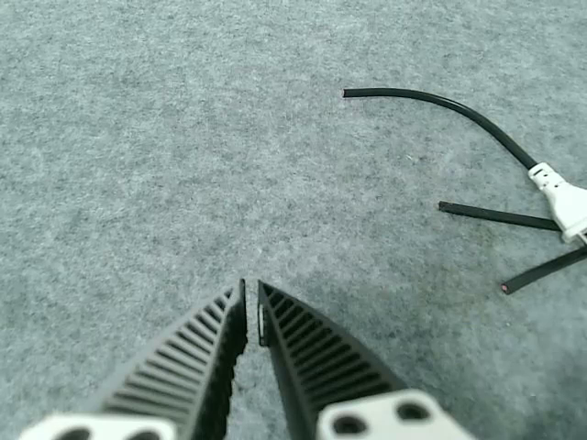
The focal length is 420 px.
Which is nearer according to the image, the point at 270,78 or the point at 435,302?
the point at 435,302

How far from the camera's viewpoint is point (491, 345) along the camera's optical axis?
167mm

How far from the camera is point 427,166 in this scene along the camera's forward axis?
0.195 metres

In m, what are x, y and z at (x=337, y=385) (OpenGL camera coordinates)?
(0.010, -0.033, -0.082)

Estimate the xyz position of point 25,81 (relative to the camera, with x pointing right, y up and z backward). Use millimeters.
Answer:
(-134, 70, -216)

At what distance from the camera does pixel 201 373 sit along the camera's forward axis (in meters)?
0.087

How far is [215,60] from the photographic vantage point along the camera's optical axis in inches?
8.70

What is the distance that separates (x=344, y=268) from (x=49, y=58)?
189mm

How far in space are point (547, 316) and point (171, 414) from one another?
157 mm

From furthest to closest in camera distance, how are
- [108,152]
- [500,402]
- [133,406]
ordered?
1. [108,152]
2. [500,402]
3. [133,406]

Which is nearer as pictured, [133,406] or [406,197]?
[133,406]

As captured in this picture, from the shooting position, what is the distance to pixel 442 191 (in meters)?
0.190

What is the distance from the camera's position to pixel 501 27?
0.220 m

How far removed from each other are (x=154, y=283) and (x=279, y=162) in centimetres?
7.8

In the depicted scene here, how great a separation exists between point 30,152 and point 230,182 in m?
0.096

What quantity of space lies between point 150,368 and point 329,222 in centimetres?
11.4

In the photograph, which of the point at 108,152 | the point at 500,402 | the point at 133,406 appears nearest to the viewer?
the point at 133,406

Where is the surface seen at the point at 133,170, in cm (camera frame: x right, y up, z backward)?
(-7.1, 2.1, -19.5)

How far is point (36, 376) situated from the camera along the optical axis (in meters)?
0.158

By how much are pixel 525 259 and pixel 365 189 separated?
0.073m

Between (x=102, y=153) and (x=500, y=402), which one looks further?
(x=102, y=153)

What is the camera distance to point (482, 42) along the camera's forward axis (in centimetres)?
21.8

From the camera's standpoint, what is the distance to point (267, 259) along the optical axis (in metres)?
0.180
